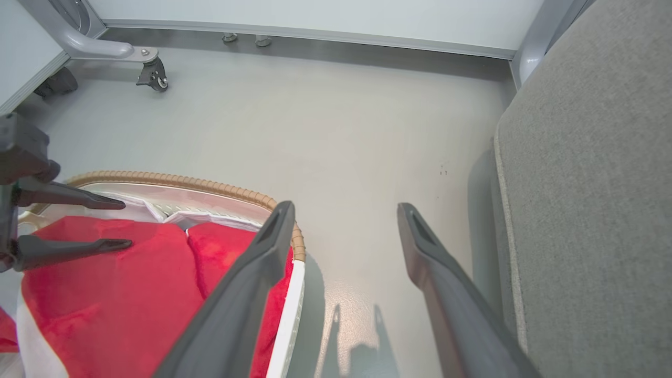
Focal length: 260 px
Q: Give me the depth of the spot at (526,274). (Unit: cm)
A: It's about 21.8 cm away.
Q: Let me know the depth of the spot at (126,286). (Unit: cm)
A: 22.1 cm.
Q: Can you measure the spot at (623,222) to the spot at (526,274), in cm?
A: It's about 9.5 cm.
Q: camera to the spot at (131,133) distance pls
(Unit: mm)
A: About 501 mm from the camera.
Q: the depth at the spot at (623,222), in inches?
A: Somewhere near 5.5 in.
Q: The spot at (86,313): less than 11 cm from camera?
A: no
